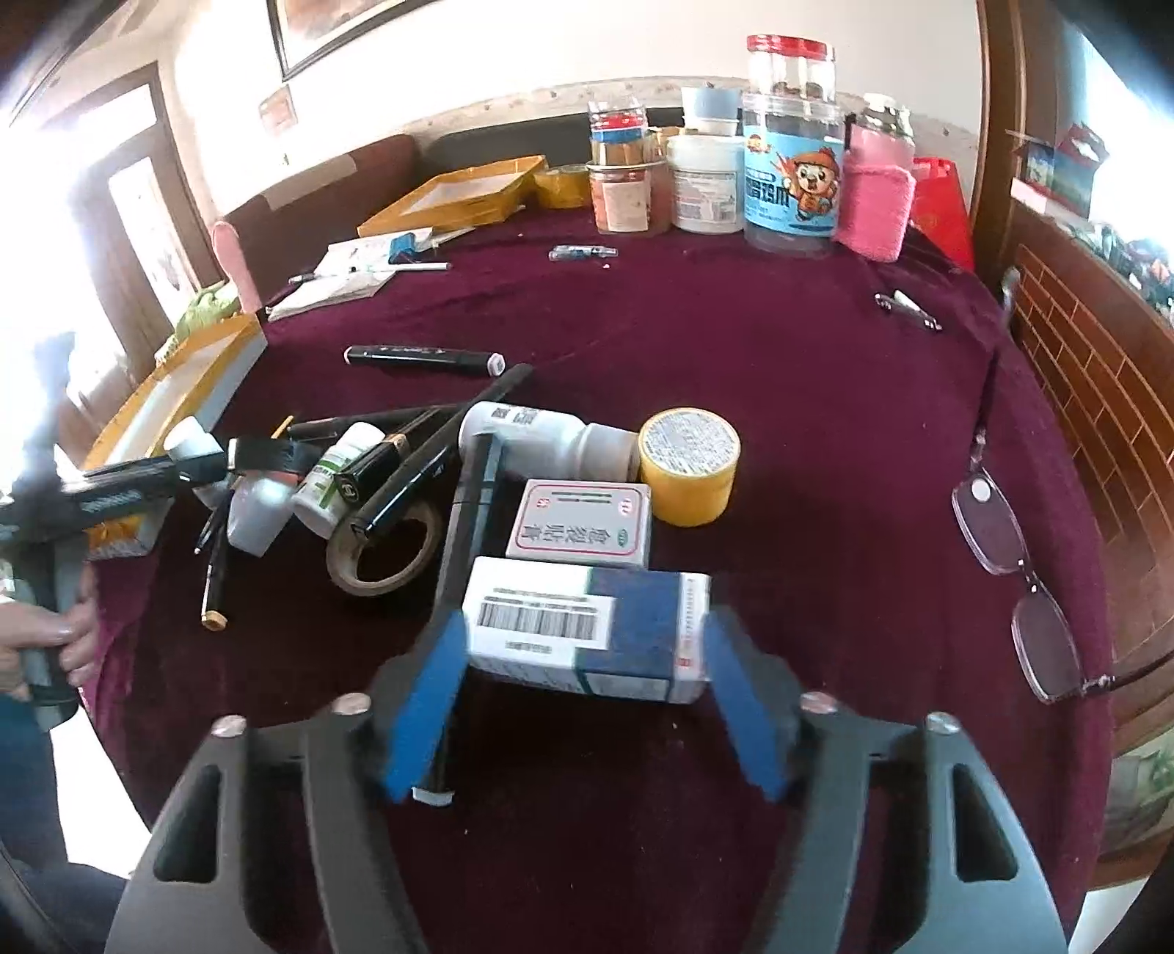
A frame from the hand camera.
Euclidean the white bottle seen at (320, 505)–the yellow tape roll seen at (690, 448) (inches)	6.5
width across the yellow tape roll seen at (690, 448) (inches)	1.4
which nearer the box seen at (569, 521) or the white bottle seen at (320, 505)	box
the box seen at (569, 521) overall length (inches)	1.8
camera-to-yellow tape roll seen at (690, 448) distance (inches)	6.8
